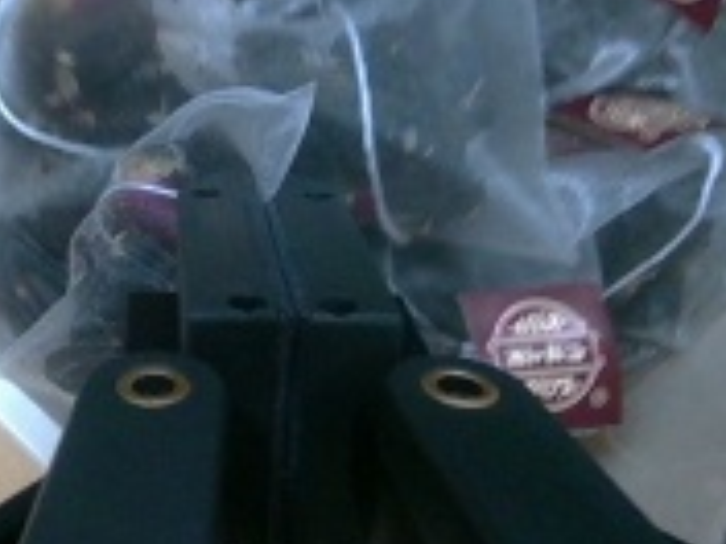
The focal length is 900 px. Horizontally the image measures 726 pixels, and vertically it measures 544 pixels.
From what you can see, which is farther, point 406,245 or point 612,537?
point 406,245

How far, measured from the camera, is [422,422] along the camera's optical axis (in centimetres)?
7.2

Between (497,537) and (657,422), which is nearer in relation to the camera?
(497,537)

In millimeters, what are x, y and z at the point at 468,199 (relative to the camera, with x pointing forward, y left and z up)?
(125, -13, 10)

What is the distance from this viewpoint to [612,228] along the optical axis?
5.23 inches

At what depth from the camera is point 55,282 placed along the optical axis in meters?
0.132

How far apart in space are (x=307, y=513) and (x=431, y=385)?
0.059ft

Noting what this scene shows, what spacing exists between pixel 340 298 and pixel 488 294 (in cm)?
5.0

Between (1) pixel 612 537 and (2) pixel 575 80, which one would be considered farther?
(2) pixel 575 80

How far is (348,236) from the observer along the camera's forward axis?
0.313 ft

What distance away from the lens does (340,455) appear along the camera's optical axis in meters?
0.084

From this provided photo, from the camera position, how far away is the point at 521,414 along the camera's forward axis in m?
0.075

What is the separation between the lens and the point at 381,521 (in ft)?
0.264

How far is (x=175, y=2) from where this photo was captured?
0.133 metres

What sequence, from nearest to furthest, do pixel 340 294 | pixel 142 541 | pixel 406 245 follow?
pixel 142 541, pixel 340 294, pixel 406 245

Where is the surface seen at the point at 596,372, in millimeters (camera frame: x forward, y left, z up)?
(133, -30, -13)

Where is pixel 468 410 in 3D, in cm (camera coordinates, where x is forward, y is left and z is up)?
(7.4, -0.8, -1.1)

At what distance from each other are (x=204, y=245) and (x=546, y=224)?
0.174 ft

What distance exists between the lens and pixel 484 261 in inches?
5.07

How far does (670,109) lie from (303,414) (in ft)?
0.265

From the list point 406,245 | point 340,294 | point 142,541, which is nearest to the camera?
point 142,541

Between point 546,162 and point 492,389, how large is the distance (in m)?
0.058

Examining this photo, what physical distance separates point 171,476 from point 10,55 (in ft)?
0.287
